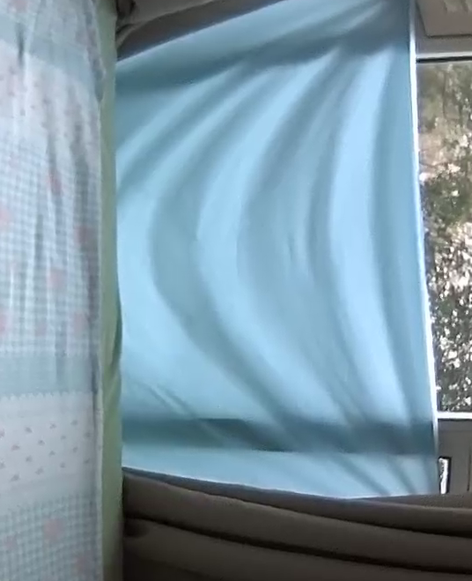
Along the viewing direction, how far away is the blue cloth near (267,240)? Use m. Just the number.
1.25
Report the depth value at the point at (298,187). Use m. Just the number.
1.24
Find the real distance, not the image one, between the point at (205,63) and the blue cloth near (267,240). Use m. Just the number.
0.52
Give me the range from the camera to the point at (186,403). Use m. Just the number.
1.27
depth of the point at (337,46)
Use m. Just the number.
1.25
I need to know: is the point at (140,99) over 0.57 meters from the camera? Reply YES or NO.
YES
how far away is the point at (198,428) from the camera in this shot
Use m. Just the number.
1.26
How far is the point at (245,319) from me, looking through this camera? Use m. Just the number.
1.24
